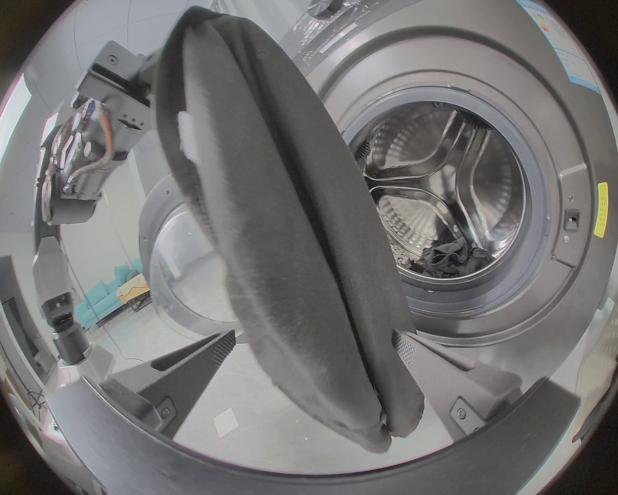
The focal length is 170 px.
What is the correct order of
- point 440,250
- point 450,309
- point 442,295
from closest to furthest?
1. point 450,309
2. point 442,295
3. point 440,250

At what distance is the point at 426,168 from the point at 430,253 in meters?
0.23

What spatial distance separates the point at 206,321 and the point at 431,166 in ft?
2.33

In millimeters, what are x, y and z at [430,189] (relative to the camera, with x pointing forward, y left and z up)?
(383, -332, 159)

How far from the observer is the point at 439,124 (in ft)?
0.96

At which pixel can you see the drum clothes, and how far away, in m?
[448, 258], 0.267 m

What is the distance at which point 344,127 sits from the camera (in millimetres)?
207

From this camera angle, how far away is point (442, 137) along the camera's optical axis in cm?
30.0

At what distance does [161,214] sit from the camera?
283 mm

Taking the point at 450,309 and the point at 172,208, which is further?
the point at 172,208

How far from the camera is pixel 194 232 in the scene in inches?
11.68

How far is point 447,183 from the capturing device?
33.7cm

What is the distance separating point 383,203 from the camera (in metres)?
0.54

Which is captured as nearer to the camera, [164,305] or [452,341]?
[452,341]

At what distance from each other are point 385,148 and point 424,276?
1.289 ft

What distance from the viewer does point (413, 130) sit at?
0.35 m

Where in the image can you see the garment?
(289, 213)

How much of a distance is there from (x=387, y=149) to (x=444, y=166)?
0.18 m

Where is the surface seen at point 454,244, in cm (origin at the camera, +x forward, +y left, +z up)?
(29.3, -31.6, 0.7)
